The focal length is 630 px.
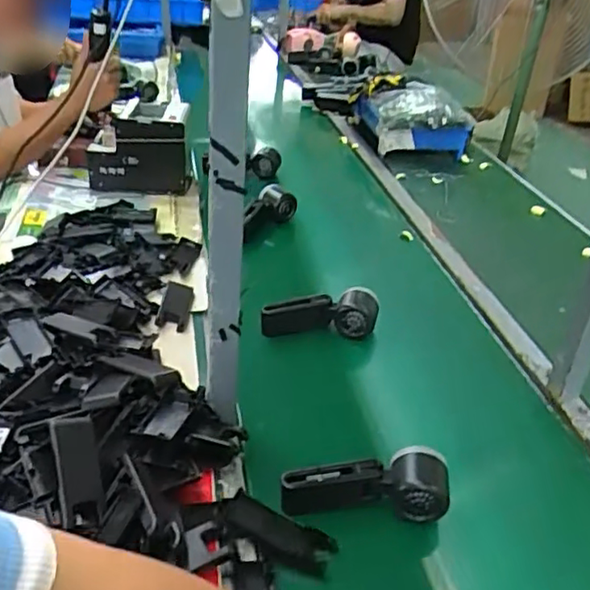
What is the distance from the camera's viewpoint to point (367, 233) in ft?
4.239

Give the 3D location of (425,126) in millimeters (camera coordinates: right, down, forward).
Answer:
(283, -363, 1357)

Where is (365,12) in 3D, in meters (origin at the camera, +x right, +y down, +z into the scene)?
(0.233, -0.932, 2.074)

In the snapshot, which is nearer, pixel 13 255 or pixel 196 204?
pixel 13 255

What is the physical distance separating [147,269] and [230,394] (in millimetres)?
324

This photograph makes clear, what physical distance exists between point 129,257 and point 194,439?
0.400 m

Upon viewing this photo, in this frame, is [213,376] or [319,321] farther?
[319,321]

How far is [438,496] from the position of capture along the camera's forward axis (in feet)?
1.972

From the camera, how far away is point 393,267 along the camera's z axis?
131.2 cm

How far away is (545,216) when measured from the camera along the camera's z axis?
1237mm

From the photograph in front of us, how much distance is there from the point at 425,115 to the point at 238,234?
2.988 feet

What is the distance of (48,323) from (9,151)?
0.600 m

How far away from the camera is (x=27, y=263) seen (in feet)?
3.047

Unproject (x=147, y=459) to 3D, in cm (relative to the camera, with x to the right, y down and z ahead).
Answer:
(-14.2, 15.9, 60.6)

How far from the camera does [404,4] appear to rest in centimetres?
223.2

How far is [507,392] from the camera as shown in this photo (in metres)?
1.053

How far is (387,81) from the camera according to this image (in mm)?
1404

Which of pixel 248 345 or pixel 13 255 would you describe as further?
pixel 13 255

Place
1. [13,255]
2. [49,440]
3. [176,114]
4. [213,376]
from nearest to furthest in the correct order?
[49,440] < [213,376] < [13,255] < [176,114]

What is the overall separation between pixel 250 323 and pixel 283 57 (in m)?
1.524

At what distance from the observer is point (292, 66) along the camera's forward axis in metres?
2.089

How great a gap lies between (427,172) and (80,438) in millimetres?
994

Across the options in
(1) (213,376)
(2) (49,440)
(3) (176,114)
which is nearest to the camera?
(2) (49,440)
